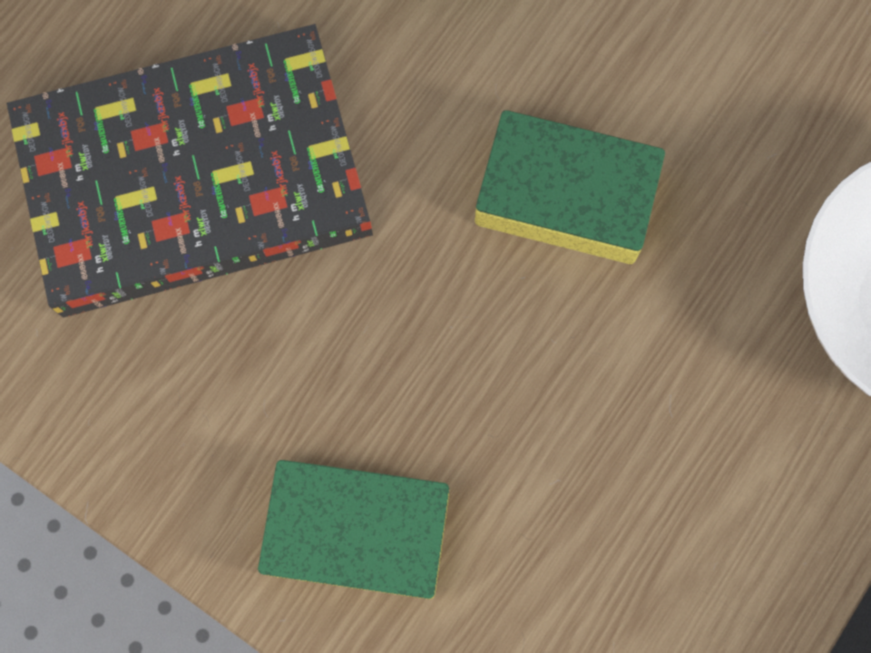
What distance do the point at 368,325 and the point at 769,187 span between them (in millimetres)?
288

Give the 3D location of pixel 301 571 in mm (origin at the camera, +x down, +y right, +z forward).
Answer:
(150, -82, 731)

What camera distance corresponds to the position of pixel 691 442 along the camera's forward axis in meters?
0.774

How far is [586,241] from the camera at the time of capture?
78.0 centimetres

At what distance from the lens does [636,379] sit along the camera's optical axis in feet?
2.572

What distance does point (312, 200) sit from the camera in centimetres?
78.2

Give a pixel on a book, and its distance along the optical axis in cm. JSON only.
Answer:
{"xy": [186, 170], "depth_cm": 78.8}

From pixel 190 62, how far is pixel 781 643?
53.8 cm

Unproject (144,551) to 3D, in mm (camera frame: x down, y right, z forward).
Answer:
(143, -185, 761)

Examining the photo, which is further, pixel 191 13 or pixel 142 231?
pixel 191 13

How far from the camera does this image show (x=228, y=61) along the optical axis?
80.6 centimetres

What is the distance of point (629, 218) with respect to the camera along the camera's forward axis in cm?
77.2

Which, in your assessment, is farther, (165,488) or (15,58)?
(15,58)

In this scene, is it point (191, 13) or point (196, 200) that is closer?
point (196, 200)

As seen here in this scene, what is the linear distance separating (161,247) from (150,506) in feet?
0.549

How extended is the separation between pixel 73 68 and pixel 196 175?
137mm

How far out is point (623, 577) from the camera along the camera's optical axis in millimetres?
754

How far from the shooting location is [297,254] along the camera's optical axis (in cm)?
80.3
